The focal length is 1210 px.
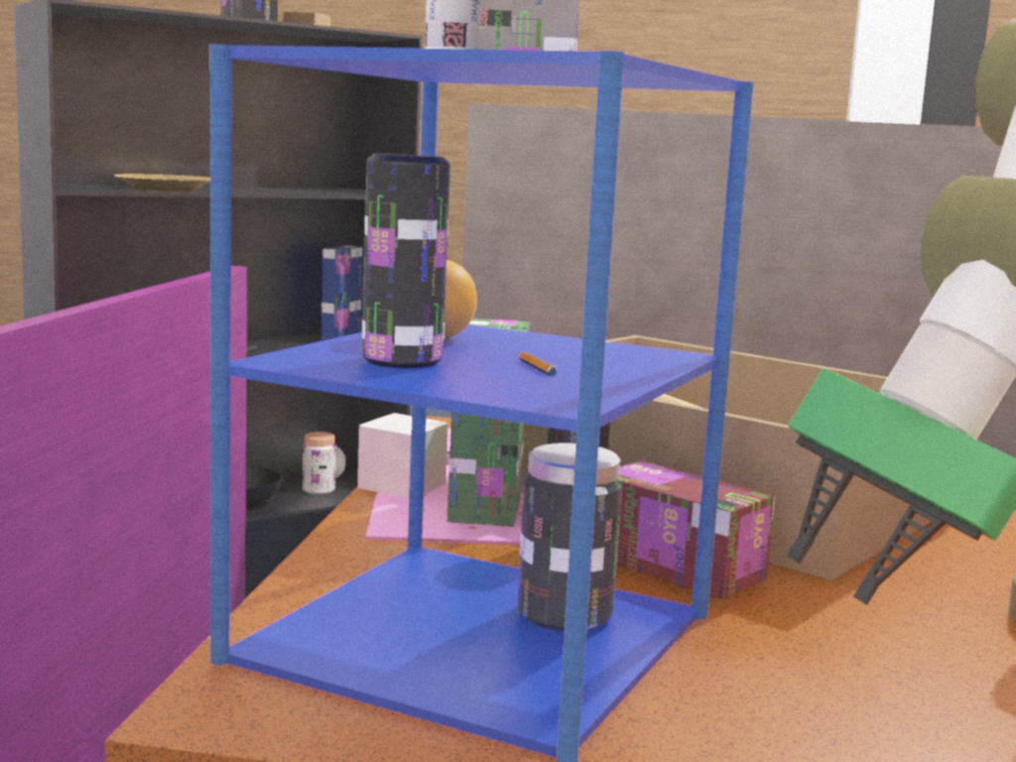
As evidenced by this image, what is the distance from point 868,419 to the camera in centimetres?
73.9

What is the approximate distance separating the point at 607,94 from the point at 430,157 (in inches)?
6.70

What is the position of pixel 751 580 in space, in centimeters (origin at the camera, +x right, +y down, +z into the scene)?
(19.7, 16.1, 97.7)

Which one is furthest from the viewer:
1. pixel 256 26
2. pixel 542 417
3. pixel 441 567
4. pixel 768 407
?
pixel 256 26

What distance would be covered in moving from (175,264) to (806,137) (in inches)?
44.64

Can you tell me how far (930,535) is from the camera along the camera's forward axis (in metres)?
0.711

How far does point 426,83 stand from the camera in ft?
3.094

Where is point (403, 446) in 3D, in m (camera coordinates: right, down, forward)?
(-0.100, 0.063, 1.162)

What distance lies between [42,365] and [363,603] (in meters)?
0.386

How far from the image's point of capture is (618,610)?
2.965 feet

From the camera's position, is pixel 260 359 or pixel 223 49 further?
pixel 260 359

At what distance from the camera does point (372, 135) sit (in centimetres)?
228.9

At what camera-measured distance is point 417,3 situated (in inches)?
172.36

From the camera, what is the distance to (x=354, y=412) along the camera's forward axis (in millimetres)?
2427

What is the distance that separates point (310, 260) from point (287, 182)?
15.5 cm

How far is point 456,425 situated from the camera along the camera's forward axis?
108.3 centimetres

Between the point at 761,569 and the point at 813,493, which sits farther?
the point at 761,569
